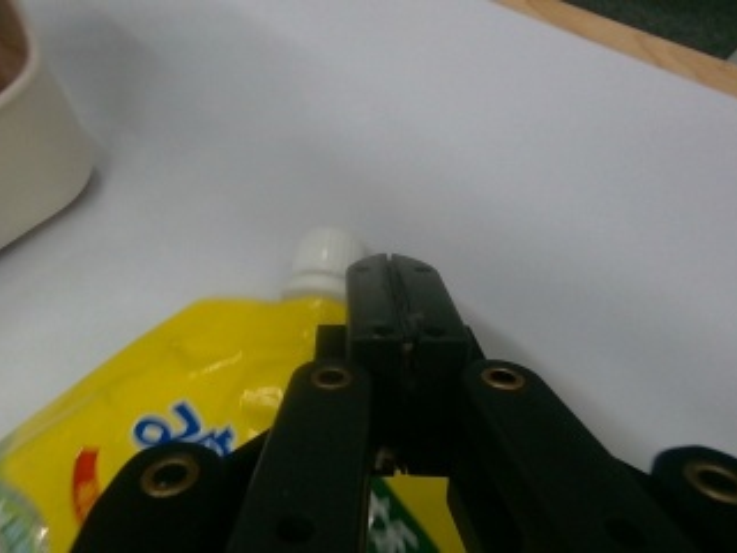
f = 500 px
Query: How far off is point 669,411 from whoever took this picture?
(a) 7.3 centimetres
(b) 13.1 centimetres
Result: (b)
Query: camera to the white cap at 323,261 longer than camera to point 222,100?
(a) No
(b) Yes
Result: (a)
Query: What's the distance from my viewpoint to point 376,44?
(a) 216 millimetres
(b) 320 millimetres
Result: (a)
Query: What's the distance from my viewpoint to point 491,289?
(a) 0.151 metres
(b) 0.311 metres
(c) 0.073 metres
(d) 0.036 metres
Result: (a)
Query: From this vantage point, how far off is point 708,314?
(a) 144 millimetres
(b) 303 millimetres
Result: (a)
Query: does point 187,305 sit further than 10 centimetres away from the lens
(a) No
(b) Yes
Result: (b)
